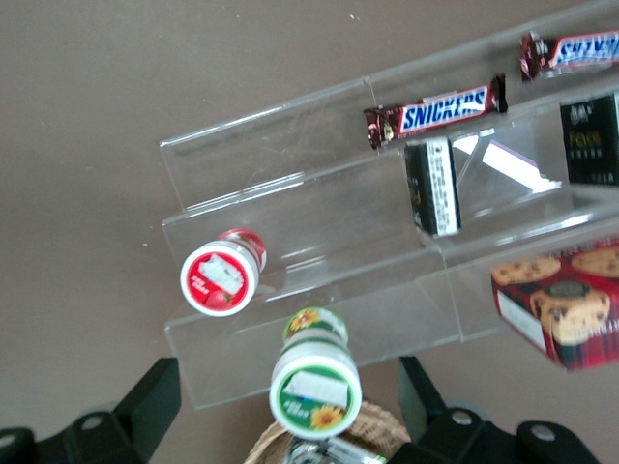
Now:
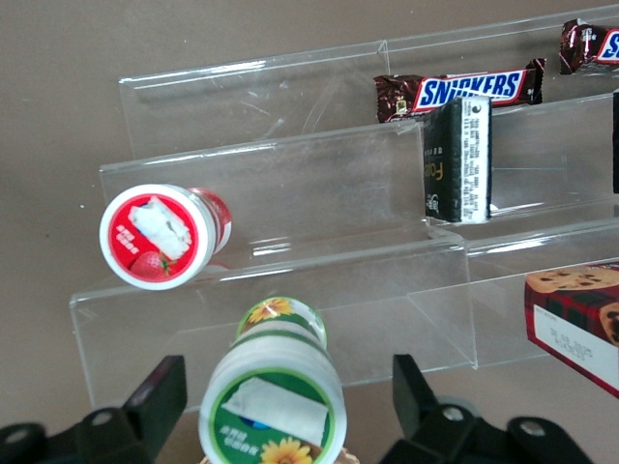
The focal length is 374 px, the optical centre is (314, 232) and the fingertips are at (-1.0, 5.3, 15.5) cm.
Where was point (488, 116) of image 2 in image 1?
[449, 152]
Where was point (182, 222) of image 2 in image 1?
[235, 269]
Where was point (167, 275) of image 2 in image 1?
[231, 305]
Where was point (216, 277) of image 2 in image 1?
[262, 299]
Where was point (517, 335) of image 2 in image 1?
[491, 312]
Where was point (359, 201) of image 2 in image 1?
[362, 220]
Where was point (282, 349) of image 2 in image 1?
[315, 351]
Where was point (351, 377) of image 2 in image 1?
[369, 357]
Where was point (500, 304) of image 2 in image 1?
[478, 288]
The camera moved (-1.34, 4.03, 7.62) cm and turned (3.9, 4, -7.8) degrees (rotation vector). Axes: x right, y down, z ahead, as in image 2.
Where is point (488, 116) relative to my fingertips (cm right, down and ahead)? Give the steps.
In image 1: (449, 152)
Lens distortion: small
Without the rotation = (449, 152) rotated by (-3.9, -4, 7.8) degrees = (427, 196)
Parallax in y = 196 - 116 = 80 px
Pixels from centre = 196 - 232 = -36 px
Depth = (focal length × move down - pixels from centre × move ahead) / parallax = (374 × 4.03 - (-36) × 7.62) / 80 = (1507.22 - (-274.32)) / 80 = 1781.54 / 80 = 22.3 cm
Right of the camera ≈ 10.5 cm
Down from the camera ≈ -7.0 cm
Offset = (right, down, depth) - fingertips = (10.5, -7.0, 22.3) - (-1.0, 5.3, 15.5) = (11.5, -12.3, 6.8) cm
Between the fingers? no
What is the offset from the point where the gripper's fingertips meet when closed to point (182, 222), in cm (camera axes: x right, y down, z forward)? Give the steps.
In image 1: (235, 269)
Lens distortion: small
Without the rotation = (235, 269) rotated by (-3.9, -4, 7.8) degrees = (200, 283)
Parallax in y = 283 - 222 = 61 px
Pixels from centre = 283 - 232 = 51 px
Depth = (focal length × move down - pixels from centre × move ahead) / parallax = (374 × 4.03 - 51 × 7.62) / 61 = (1507.22 - 388.62) / 61 = 1118.6 / 61 = 18.3 cm
Right of the camera = (x - centre x) × depth / focal length = (182 - 314) × 18.3 / 374 = -6.5 cm
Down from the camera = (y - centre y) × depth / focal length = (222 - 232) × 18.3 / 374 = -0.5 cm
Offset = (right, down, depth) - fingertips = (-6.5, -0.5, 18.3) - (-1.0, 5.3, 15.5) = (-5.5, -5.8, 2.8) cm
Between the fingers? no
